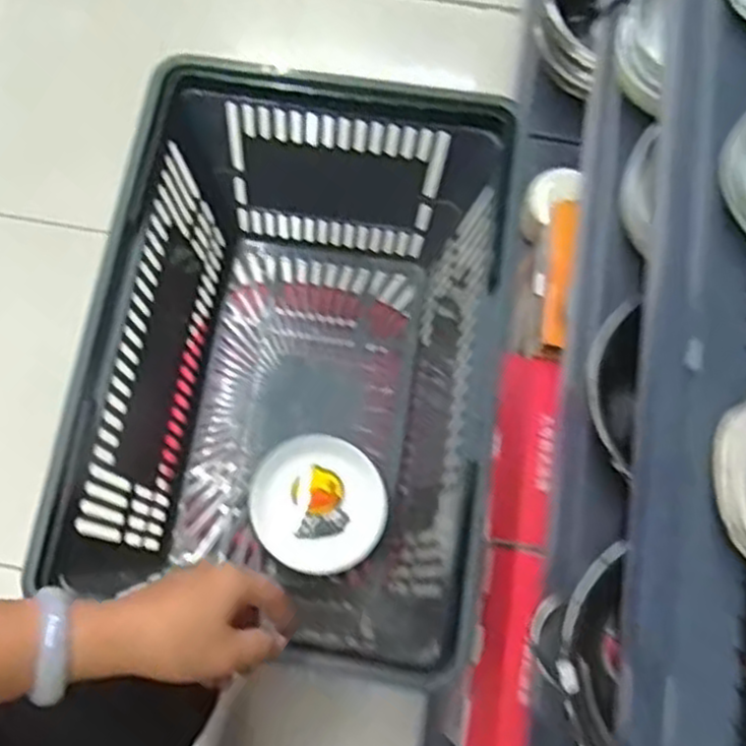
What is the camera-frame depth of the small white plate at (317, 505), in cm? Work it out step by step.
Opposite edges: (317, 433), (317, 576)
Actual size parallel to the image plane ≈ 13.7 cm
Size in pixels = 576 - 433 = 143 px
Focal length ≈ 780 px
Depth = focal length * actual size / size in pixels = 780 * 13.7 / 143 = 74.7 cm
